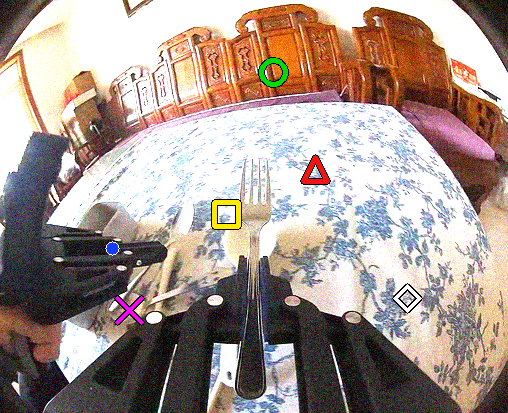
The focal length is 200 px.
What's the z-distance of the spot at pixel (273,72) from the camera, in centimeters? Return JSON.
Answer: {"result_cm": 97.1}
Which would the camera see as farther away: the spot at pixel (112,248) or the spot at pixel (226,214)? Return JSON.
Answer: {"result": "spot at pixel (226,214)"}
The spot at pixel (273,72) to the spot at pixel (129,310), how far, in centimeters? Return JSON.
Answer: {"result_cm": 129.2}
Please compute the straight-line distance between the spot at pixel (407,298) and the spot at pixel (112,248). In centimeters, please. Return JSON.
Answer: {"result_cm": 27.5}
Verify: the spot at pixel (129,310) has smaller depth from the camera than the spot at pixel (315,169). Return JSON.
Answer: {"result": true}
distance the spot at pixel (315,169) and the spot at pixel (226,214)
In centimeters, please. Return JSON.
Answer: {"result_cm": 14.9}
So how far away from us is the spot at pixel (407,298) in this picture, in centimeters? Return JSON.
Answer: {"result_cm": 12.7}
